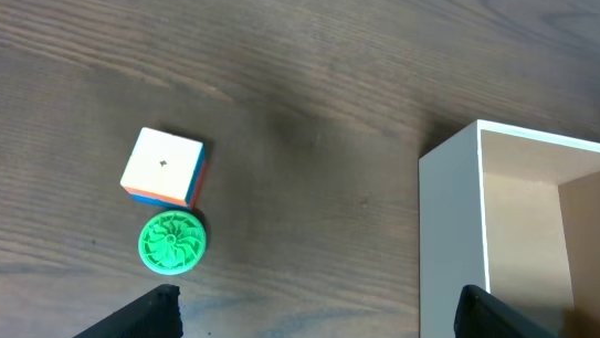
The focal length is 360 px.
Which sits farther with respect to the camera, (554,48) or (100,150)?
(554,48)

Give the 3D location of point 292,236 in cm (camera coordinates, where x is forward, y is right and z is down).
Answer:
(33.6, -0.7, 6.4)

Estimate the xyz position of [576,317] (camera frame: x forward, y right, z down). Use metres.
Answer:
(0.360, 0.291, 0.157)

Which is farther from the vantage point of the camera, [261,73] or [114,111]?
[261,73]

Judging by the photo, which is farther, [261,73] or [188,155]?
[261,73]

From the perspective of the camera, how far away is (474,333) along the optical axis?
0.084 metres

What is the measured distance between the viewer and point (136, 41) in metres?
0.369

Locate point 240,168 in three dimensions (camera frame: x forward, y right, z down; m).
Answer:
(0.347, -0.057, 0.000)

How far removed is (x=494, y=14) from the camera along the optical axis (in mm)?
484

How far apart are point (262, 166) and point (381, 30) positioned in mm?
230

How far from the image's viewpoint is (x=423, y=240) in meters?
0.348

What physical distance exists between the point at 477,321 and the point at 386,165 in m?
0.304

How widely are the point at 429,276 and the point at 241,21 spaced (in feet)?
1.081

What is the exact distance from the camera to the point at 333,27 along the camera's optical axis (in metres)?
0.423

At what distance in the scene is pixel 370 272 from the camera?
34.0cm

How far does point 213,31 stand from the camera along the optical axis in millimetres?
390

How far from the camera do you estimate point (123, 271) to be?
0.301 metres

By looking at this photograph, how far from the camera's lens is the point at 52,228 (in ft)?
0.987

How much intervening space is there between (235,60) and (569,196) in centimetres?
39.8

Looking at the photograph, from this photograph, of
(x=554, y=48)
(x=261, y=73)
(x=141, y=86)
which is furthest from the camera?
(x=554, y=48)

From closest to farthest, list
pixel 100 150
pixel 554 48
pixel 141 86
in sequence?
pixel 100 150 < pixel 141 86 < pixel 554 48

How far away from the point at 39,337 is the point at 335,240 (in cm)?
25.0

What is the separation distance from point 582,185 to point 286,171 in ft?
1.042
